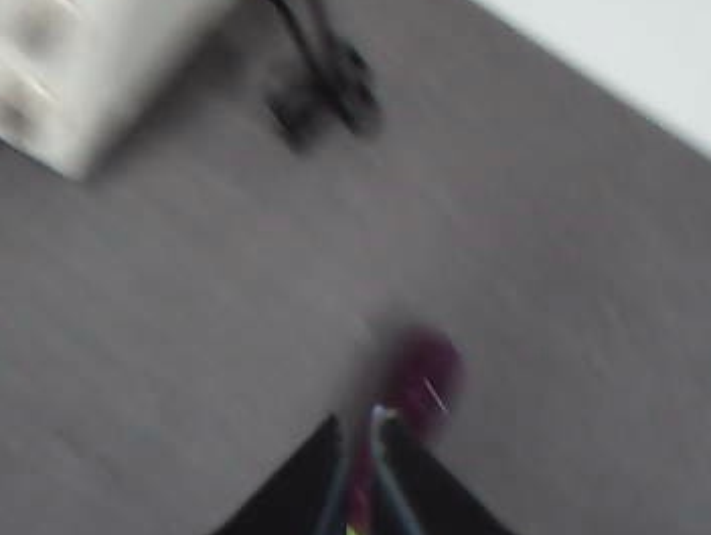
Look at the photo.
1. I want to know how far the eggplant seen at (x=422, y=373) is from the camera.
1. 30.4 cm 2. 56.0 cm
2. 56.0 cm
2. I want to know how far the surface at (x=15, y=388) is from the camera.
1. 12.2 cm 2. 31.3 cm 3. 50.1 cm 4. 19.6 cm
3. 50.1 cm
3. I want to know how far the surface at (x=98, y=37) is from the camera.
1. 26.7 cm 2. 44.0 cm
2. 44.0 cm
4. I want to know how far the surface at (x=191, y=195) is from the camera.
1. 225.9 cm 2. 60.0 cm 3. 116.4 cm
2. 60.0 cm
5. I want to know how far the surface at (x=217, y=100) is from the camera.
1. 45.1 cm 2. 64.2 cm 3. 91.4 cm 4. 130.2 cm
2. 64.2 cm
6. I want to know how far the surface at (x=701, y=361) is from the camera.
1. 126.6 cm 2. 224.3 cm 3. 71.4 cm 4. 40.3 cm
3. 71.4 cm
